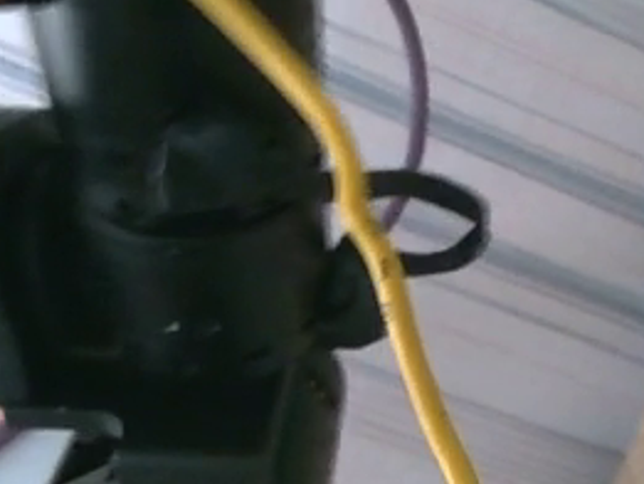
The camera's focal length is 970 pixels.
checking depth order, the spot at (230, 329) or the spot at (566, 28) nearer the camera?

The spot at (230, 329).

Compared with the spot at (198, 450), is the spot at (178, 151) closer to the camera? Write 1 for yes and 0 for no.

1

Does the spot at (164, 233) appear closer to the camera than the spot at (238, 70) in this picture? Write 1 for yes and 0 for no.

0

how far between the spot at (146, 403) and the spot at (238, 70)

~0.093 m.

